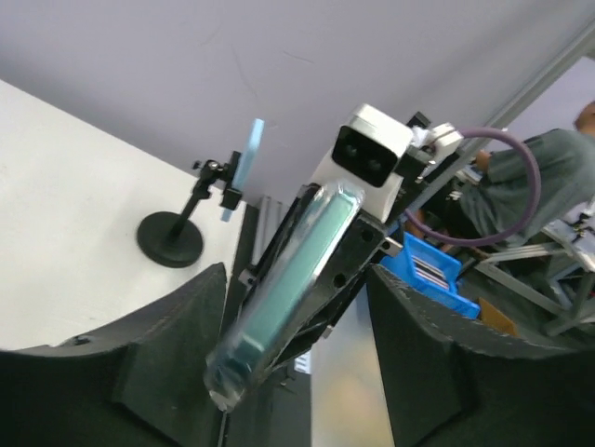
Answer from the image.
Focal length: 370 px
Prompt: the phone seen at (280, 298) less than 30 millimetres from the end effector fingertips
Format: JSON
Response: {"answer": false}

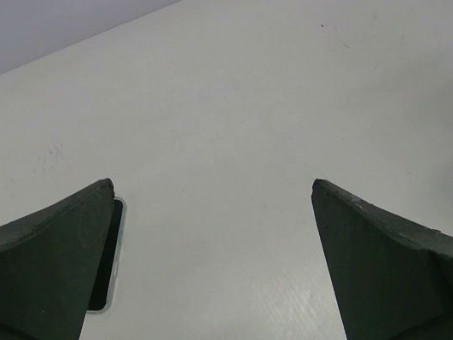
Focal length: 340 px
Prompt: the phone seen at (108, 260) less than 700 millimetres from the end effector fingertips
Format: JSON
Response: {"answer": true}

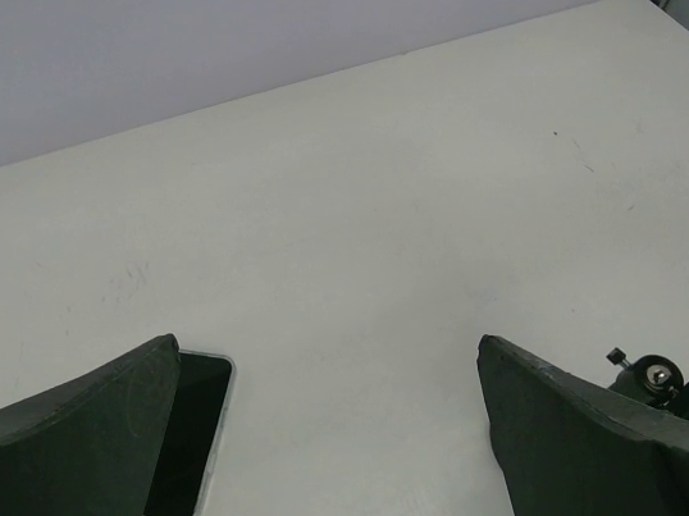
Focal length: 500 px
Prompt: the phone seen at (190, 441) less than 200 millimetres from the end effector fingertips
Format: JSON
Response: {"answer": false}

